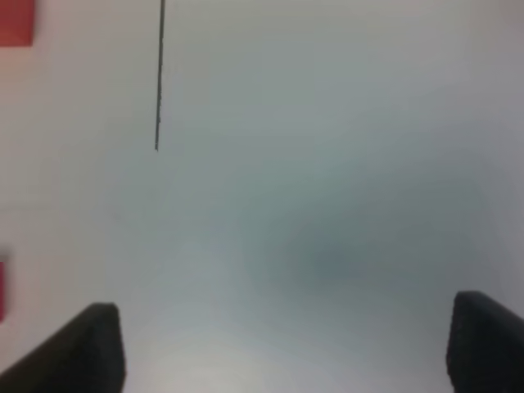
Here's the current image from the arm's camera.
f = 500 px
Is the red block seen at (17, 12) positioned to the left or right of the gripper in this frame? left
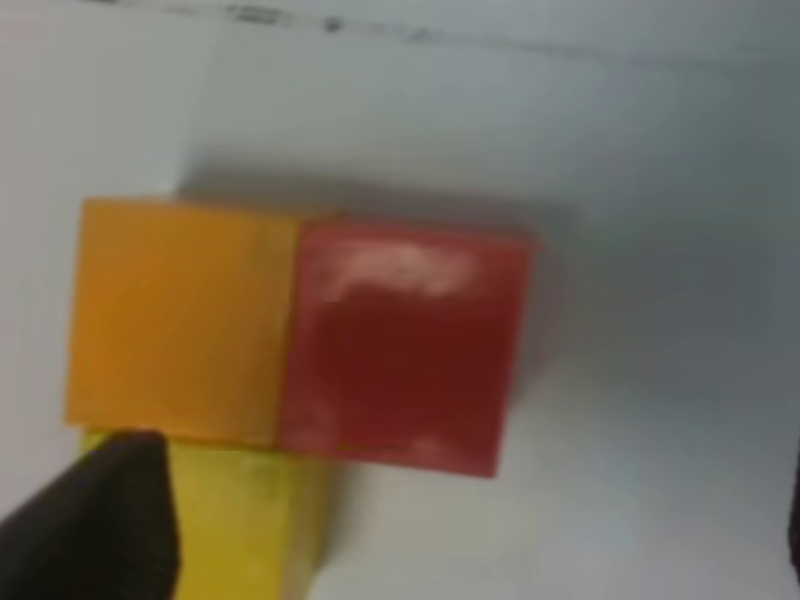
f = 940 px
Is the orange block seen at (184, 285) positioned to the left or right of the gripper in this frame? left
